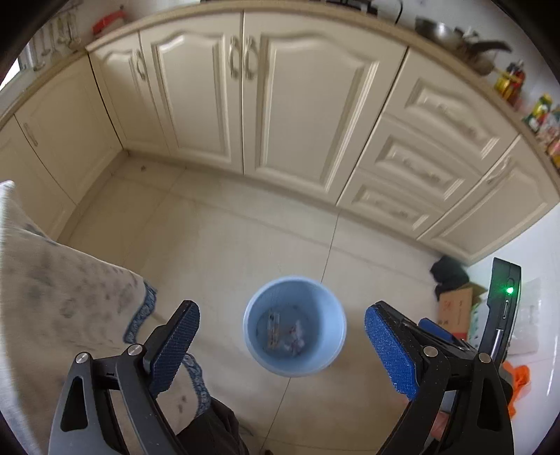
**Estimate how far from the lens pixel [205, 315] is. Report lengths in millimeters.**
699 mm

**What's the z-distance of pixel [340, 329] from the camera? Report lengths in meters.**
0.560 m

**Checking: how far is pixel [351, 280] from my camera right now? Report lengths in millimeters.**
816 mm

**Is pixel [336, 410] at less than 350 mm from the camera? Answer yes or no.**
no

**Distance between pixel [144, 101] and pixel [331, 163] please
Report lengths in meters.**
0.780 m

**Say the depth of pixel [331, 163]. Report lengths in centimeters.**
71.2 cm

